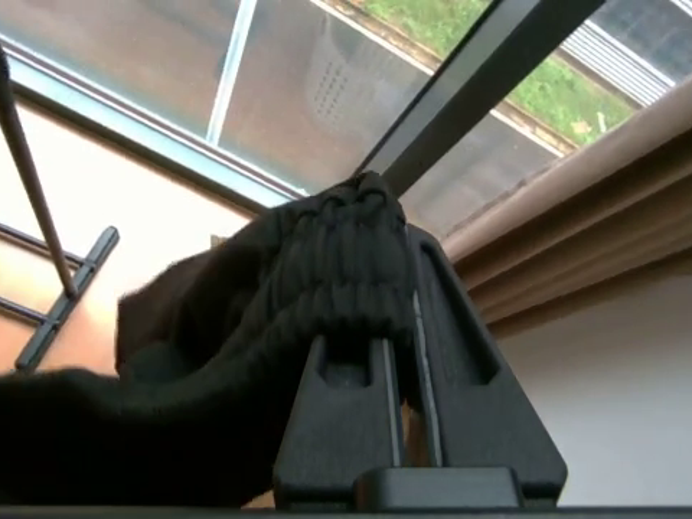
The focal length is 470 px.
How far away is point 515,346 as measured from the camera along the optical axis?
1093 millimetres

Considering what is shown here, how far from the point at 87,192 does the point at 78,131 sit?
18.1cm

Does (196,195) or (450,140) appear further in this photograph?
(196,195)

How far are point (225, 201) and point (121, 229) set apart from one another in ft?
0.95

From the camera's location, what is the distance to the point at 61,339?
3.580 ft

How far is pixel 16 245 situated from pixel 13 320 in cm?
18.5

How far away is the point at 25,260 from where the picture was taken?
1122mm

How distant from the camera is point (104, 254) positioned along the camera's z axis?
116.9 cm

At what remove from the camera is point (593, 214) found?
0.69 meters

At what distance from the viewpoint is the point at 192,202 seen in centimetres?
131.6

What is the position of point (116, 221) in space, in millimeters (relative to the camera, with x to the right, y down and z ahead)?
(-599, -99, 1223)

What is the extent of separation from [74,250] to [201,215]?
0.33 meters

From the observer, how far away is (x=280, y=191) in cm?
143.3

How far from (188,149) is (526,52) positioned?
1.00 meters

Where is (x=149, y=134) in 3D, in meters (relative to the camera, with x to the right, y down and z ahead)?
(-0.553, -0.351, 1.318)

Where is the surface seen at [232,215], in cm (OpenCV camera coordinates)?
(-32.6, -12.6, 135.4)

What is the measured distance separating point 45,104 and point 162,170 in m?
0.34

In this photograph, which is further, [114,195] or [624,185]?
[114,195]

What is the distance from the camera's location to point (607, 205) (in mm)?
670

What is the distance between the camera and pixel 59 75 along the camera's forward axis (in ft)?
4.14
